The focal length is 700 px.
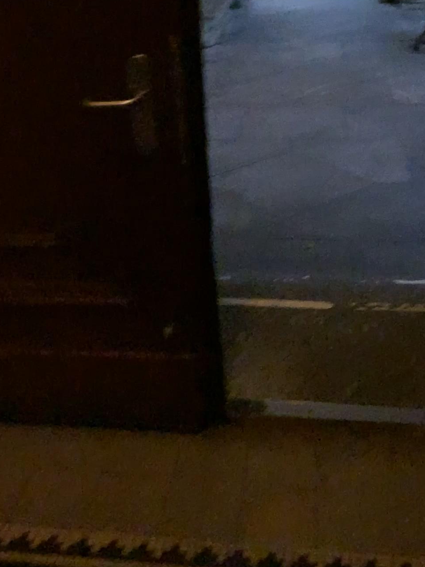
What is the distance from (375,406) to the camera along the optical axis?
214 centimetres

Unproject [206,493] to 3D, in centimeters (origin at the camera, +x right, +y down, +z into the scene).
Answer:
(-2, 56, 195)

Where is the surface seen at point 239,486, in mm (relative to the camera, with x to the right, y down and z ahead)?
(74, 552, 1968)

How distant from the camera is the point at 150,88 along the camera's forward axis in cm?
160

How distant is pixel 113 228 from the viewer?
183 centimetres

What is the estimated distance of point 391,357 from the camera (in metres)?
2.34

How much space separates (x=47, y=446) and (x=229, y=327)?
77 centimetres

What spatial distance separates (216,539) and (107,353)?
58 cm

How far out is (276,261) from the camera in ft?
14.8

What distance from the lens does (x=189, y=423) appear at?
2131 millimetres

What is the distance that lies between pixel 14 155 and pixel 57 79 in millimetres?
249

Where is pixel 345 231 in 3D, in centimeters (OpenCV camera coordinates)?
(91, -36, 475)

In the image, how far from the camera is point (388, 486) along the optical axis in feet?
6.33

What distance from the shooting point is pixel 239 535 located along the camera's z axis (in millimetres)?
1825

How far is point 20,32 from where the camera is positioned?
5.20 feet

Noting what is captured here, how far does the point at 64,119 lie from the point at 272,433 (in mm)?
1093
